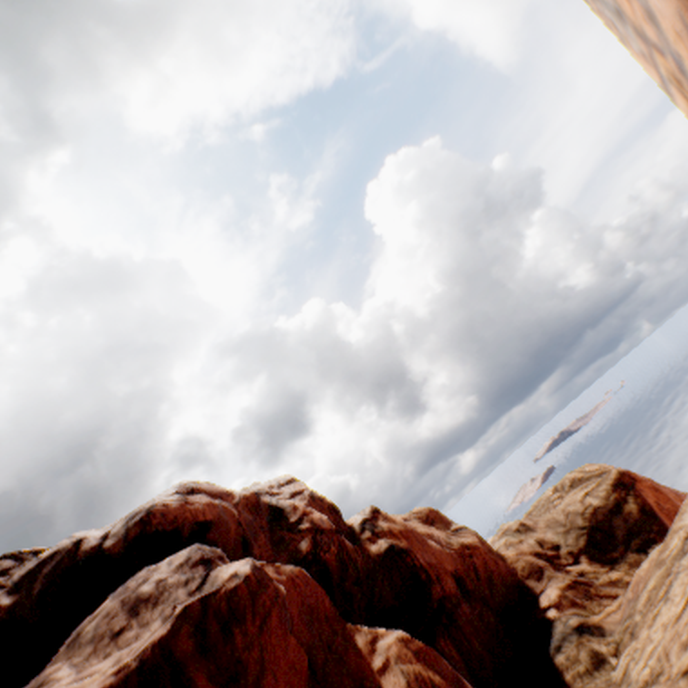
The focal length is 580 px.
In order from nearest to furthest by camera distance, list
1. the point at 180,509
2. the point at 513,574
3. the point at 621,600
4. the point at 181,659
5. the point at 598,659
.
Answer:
1. the point at 181,659
2. the point at 180,509
3. the point at 598,659
4. the point at 621,600
5. the point at 513,574

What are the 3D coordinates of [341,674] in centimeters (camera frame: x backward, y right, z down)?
(-1148, -6, 663)

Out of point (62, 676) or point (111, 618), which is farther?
point (111, 618)

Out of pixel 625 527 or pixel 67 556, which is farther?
pixel 625 527

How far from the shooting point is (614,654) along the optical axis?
15.2 m

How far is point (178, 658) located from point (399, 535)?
11.9 metres

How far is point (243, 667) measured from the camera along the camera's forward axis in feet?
27.6

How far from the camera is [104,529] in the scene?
43.4 feet

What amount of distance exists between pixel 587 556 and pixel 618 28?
834 inches

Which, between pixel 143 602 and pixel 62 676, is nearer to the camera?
pixel 62 676

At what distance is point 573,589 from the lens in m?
19.5

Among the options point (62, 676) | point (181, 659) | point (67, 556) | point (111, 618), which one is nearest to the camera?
point (181, 659)

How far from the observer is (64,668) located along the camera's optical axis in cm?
865

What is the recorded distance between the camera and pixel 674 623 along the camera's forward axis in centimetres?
1216

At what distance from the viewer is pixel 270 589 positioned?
9920 millimetres

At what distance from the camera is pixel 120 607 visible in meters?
9.62

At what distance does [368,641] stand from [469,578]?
8693mm

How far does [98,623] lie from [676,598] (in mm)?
11818

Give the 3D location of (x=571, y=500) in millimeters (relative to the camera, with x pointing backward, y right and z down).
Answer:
(-26427, 10409, 7218)

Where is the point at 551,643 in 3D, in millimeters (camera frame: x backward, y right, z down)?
(-16928, 6109, 8859)

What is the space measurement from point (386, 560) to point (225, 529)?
18.6 ft

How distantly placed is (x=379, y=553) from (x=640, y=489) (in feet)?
42.1

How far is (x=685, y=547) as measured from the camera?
13428 millimetres
